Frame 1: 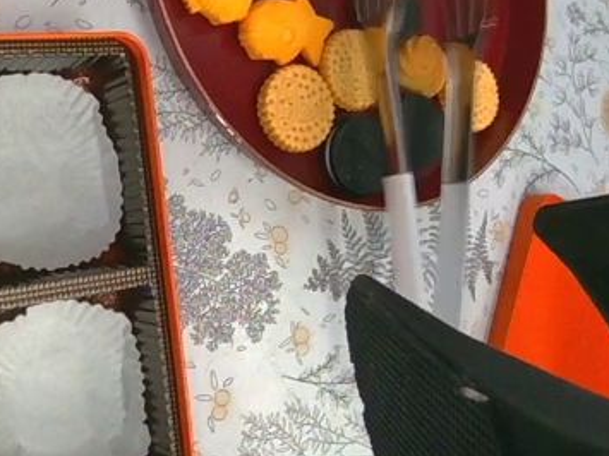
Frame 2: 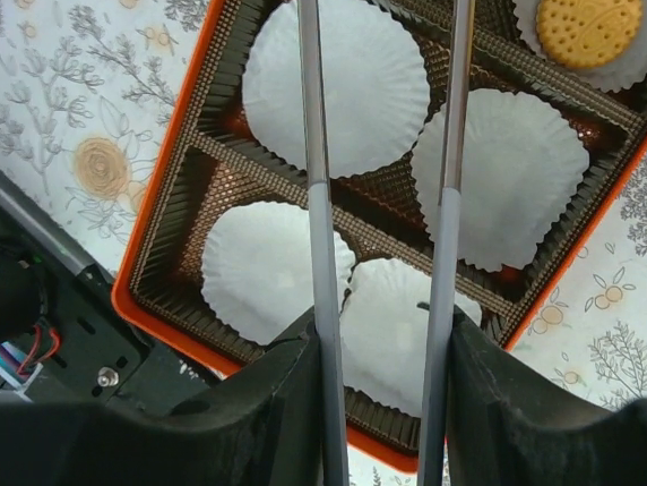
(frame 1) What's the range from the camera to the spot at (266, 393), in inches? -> approx. 16.5 inches
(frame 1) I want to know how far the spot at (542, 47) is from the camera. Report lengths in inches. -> approx. 20.5 inches
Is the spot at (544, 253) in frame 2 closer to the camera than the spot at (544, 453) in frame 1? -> no
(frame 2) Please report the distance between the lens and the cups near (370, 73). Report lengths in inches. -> approx. 10.2 inches
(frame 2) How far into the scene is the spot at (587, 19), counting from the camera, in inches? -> approx. 8.5 inches
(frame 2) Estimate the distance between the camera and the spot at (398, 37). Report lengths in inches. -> approx. 9.6 inches
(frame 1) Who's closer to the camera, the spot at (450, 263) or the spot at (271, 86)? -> the spot at (271, 86)
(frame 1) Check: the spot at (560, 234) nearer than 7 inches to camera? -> no
